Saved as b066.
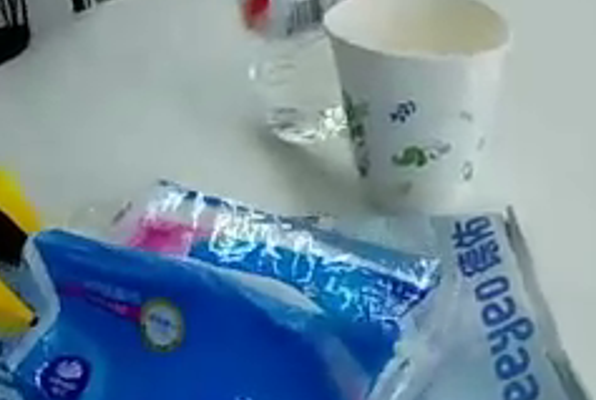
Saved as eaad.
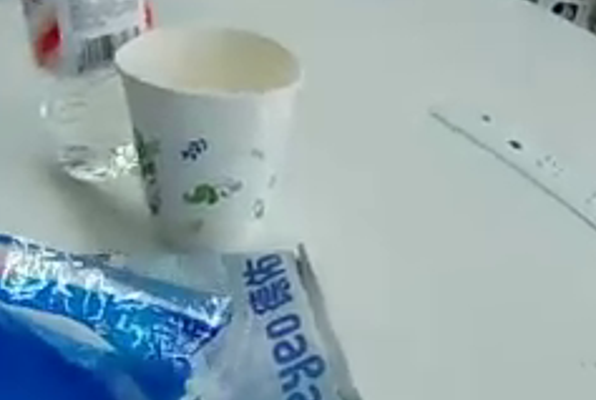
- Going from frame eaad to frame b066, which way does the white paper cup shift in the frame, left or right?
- Right
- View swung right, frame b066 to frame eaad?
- Yes
